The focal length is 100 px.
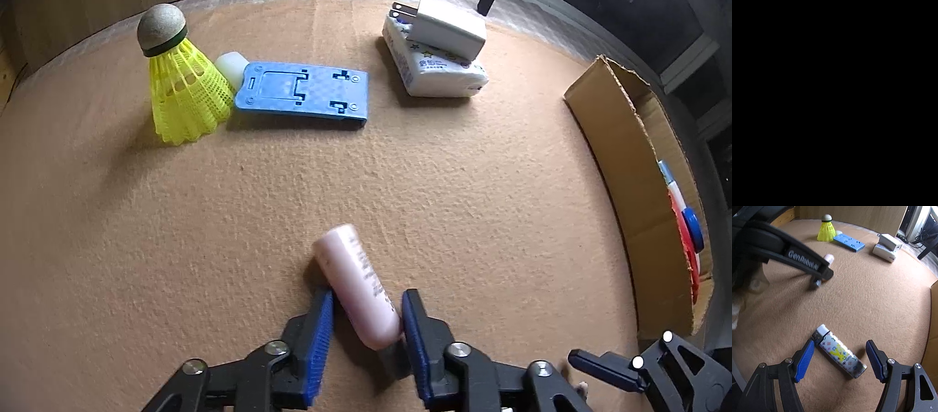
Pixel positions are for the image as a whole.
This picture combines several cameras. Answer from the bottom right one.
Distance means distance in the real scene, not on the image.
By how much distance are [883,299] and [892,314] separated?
0.030 metres

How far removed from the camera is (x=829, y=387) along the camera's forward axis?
9.9 centimetres

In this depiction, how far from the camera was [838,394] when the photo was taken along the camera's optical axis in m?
0.094

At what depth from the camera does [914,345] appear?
112mm

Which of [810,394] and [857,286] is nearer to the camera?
[810,394]

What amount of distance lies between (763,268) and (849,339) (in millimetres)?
274

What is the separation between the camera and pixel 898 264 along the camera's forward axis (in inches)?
7.21

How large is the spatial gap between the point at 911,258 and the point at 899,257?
57 mm

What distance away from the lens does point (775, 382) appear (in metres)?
0.098

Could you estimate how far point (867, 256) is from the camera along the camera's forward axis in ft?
0.621

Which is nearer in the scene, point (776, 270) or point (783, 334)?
point (783, 334)

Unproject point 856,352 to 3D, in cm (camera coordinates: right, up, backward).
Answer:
(2.8, -5.6, -11.8)

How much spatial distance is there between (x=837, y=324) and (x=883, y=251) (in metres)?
0.185

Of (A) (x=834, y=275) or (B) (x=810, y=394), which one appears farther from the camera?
(A) (x=834, y=275)

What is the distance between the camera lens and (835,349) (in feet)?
0.356

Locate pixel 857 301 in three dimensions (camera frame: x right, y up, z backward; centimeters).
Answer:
(3.4, 1.2, -14.6)

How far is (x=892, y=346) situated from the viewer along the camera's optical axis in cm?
11.6
